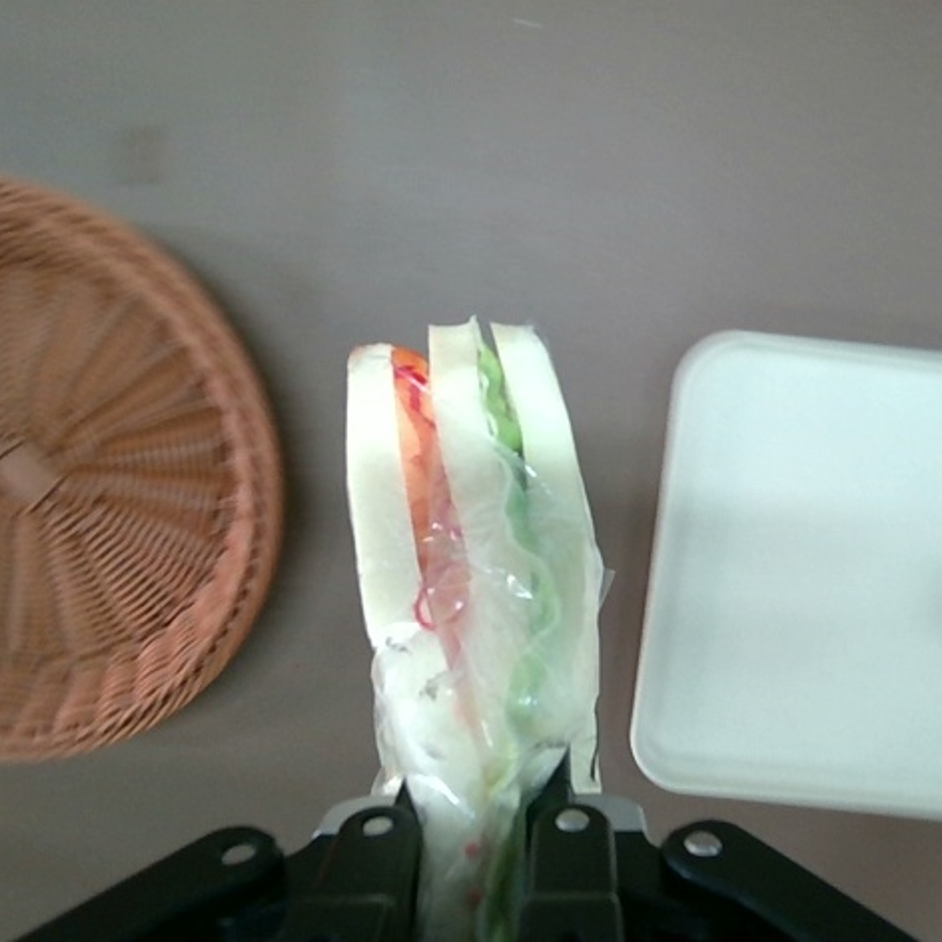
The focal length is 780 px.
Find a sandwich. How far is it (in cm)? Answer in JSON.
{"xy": [471, 563], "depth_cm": 13.9}
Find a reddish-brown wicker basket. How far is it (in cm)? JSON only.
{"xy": [40, 466], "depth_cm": 41.8}
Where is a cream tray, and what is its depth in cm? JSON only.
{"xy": [861, 583], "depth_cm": 44.1}
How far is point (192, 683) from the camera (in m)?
0.393
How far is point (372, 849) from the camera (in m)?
0.107
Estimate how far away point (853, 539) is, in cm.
43.7
